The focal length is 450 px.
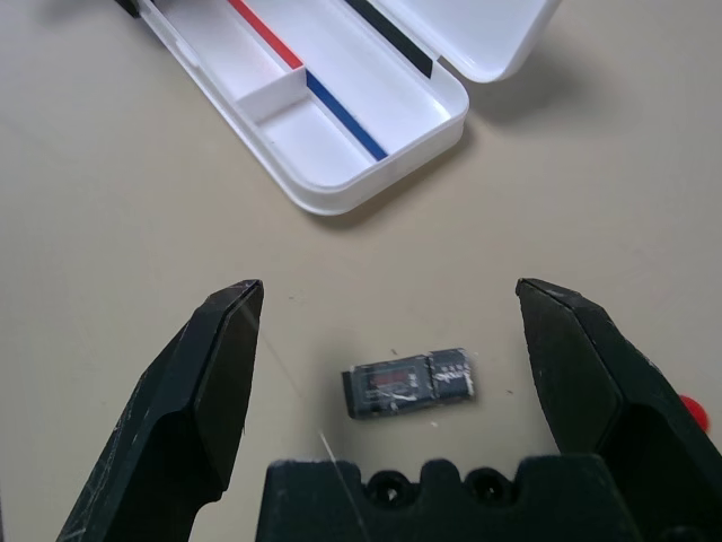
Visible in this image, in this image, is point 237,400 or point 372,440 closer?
point 237,400

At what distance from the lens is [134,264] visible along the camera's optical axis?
187mm

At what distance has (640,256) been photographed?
0.565 ft

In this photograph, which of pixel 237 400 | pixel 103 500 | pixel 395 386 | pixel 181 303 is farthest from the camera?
pixel 181 303

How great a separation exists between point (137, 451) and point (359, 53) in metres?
0.210

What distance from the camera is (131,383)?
166 millimetres

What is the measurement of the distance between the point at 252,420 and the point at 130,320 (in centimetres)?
6.5

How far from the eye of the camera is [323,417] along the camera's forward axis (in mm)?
157

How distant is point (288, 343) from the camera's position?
0.169 metres

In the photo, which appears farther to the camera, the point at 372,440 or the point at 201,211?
the point at 201,211

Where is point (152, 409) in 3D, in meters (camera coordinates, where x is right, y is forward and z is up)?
(-0.033, 0.073, -0.023)

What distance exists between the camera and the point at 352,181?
178 millimetres

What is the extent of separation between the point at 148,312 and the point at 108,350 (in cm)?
2.0

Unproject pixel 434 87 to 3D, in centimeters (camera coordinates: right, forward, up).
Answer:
(3.7, 20.5, 8.5)

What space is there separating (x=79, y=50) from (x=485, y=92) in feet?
0.720

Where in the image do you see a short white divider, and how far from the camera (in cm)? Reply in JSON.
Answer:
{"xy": [273, 93], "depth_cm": 20.7}

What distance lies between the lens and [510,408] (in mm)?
154

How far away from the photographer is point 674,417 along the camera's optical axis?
7.1 centimetres
